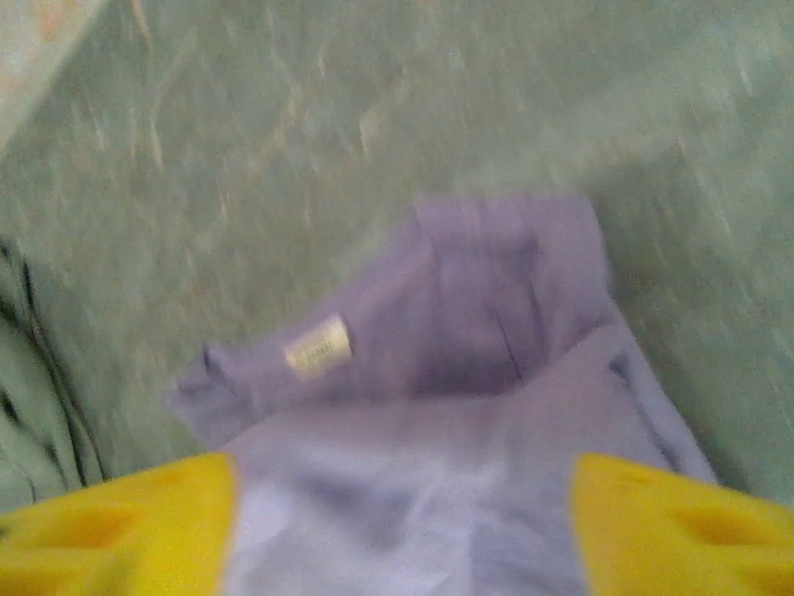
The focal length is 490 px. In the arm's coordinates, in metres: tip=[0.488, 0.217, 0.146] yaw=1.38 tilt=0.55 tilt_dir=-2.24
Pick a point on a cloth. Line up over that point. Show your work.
Cloth: at (486, 353)
Where the gripper would land: (543, 326)
Gap right in the picture ≈ -0.024 m
Gap up in the picture ≈ -0.015 m
Picture right, in the arm's axes = (cos(yaw), sin(yaw)) = (cos(1.38), sin(1.38)) = (0.190, 0.982)
Picture up, in the arm's axes = (-sin(yaw), cos(yaw)) = (-0.982, 0.190)
Move = gap right · picture right + gap up · picture up = -0.024 · (0.190, 0.982) + (-0.015) · (-0.982, 0.190) = (0.010, -0.026) m
Target = tip + move = (0.488, 0.217) + (0.010, -0.026) = (0.498, 0.191) m
Length of the move = √(0.010² + (-0.026)²) = 0.028 m
Already lined up (within 0.02 m)? 0.028 ≥ 0.02, so no
